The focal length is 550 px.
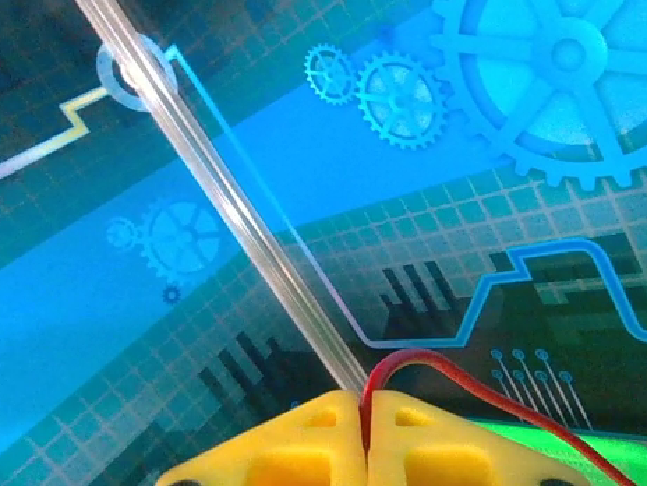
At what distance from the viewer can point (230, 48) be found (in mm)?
759

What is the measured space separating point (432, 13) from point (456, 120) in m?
0.121

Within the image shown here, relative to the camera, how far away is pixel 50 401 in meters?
0.756

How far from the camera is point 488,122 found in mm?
580

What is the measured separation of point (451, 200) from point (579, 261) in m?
0.168

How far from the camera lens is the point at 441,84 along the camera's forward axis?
0.590m

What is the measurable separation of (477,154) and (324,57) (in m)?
0.225

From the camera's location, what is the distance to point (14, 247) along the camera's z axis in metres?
0.755

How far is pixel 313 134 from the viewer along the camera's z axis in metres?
0.762

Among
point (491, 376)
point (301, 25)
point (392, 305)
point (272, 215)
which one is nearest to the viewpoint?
point (301, 25)

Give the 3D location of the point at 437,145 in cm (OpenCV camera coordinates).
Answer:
(13.6, -11.6, 64.2)

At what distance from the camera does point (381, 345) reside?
3.154 ft

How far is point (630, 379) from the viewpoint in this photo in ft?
2.152

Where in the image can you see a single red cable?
(470, 377)

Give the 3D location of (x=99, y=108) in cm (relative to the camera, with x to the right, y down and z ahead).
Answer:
(-34.1, -20.6, 84.7)

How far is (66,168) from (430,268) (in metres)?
0.543

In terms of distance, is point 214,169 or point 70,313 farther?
point 214,169

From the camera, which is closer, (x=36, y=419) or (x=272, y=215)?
(x=36, y=419)
